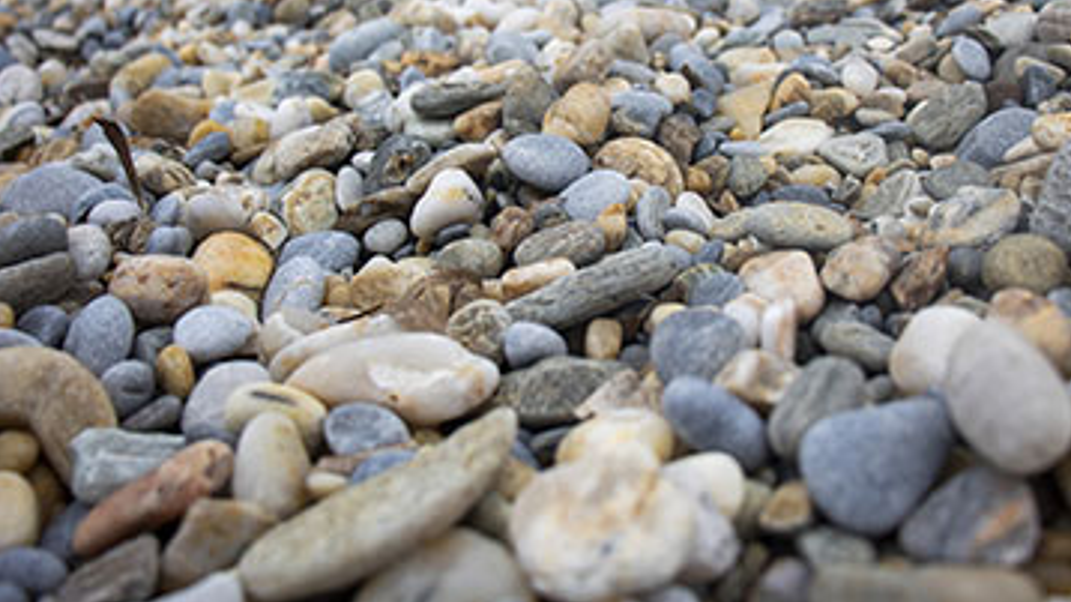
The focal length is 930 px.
The span of the beige pebble at (270,465) from edge to edge is 2.2 centimetres.
The span of the dark grey stone at (875,462) from edge to edge is 4.2 centimetres.
The actual distance between the dark grey stone at (875,462) and the smooth stone at (378,516) is close to 13.4 centimetres.
In reality, between the brown pebble at (157,495) and the smooth stone at (378,516), the bigger object is the smooth stone.
The beige pebble at (270,465) appears at a camera distance of 27.7 centimetres.
